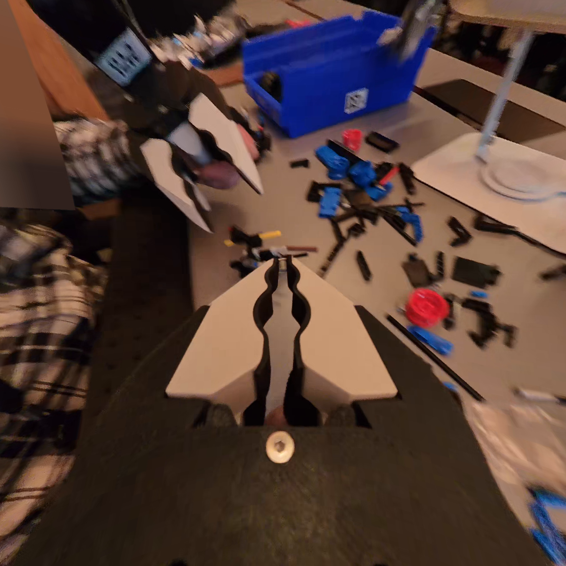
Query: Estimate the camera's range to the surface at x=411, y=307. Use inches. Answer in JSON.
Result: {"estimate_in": 8.7}
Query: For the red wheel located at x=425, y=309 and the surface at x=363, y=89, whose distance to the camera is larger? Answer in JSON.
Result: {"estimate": "surface at x=363, y=89"}
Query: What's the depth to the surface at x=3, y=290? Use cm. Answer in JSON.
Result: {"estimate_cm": 20.5}
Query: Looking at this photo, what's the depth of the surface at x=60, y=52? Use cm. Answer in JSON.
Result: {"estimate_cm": 52.6}
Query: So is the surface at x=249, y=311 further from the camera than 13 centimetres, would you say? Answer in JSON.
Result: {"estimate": false}
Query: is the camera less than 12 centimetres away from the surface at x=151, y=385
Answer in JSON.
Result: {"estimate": true}
